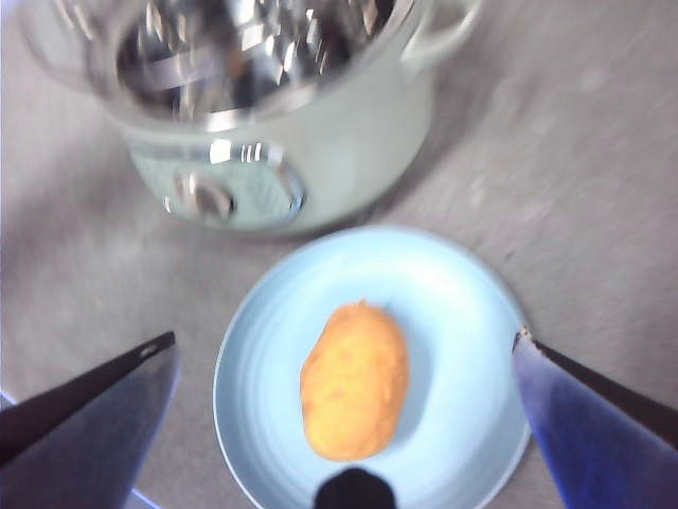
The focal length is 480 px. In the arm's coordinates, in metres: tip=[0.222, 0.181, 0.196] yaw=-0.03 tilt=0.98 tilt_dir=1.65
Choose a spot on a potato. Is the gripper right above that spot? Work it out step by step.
Potato: pixel (355, 393)
Where the gripper would land: (394, 472)
Offset right in the picture ≈ -0.017 m
Offset up in the picture ≈ 0.032 m
Picture right, in the arm's axes = (cos(yaw), sin(yaw)) = (cos(-0.03), sin(-0.03)) = (1.000, -0.030)
Picture up, in the arm's axes = (-sin(yaw), cos(yaw)) = (0.030, 1.000)
Move = offset right × picture right + offset up × picture up = -0.017 × (1.000, -0.030) + 0.032 × (0.030, 1.000) = (-0.016, 0.033) m
Goal = tip + move = (0.222, 0.181) + (-0.016, 0.033) = (0.206, 0.214) m
Length of the move = √((-0.016)² + 0.033²) = 0.037 m
Lined up (within 0.02 m)? 0.037 ≥ 0.02, so no
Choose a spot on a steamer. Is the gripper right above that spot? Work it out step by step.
Steamer: pixel (319, 159)
Where the gripper would land: (394, 472)
Offset right in the picture ≈ -0.034 m
Offset up in the picture ≈ 0.172 m
Picture right, in the arm's axes = (cos(yaw), sin(yaw)) = (cos(-0.03), sin(-0.03)) = (1.000, -0.030)
Picture up, in the arm's axes = (-sin(yaw), cos(yaw)) = (0.030, 1.000)
Move = offset right × picture right + offset up × picture up = -0.034 × (1.000, -0.030) + 0.172 × (0.030, 1.000) = (-0.029, 0.173) m
Goal = tip + move = (0.222, 0.181) + (-0.029, 0.173) = (0.193, 0.354) m
Length of the move = √((-0.029)² + 0.173²) = 0.175 m
Lined up (within 0.02 m)? 0.175 ≥ 0.02, so no
